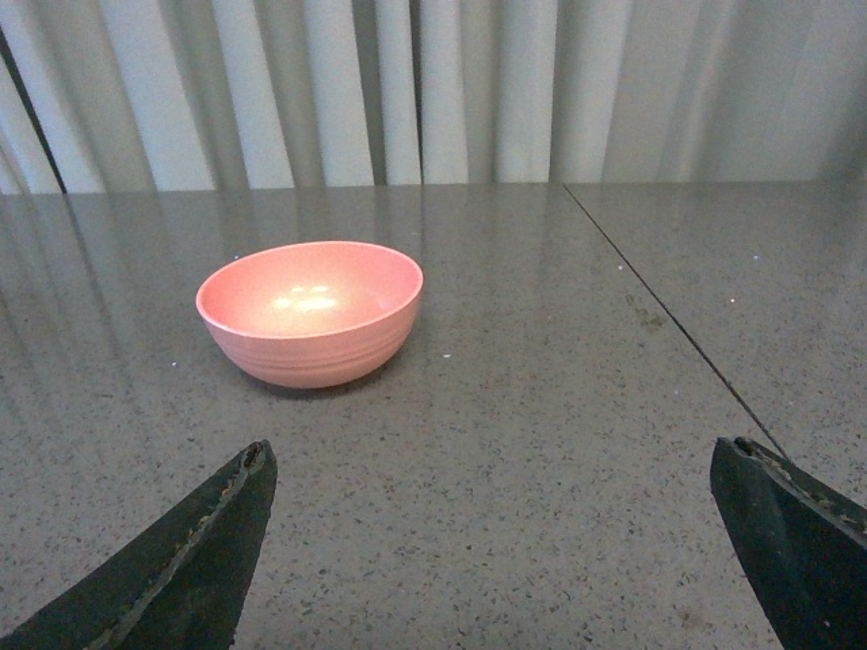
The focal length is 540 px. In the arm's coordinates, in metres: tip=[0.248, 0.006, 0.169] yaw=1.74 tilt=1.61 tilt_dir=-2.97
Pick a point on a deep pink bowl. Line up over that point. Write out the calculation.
Deep pink bowl: pixel (313, 316)
Going straight down, the gripper lands: below the image
Gap right in the image ≈ -0.100 m
Gap up in the image ≈ 0.274 m
Image right, in the arm's axes = (cos(yaw), sin(yaw)) = (cos(1.74), sin(1.74)) = (-0.168, 0.986)
Image up, in the arm's axes = (-sin(yaw), cos(yaw)) = (-0.986, -0.168)
Move = gap right * image right + gap up * image up = -0.100 * (-0.168, 0.986) + 0.274 * (-0.986, -0.168) = (-0.253, -0.145) m
Target = tip + move = (0.248, 0.006) + (-0.253, -0.145) = (-0.005, -0.139) m
Distance to move = sqrt((-0.253)^2 + (-0.145)^2) = 0.292 m
Lined up before moving (within 0.02 m)? 0.292 >= 0.02, so no
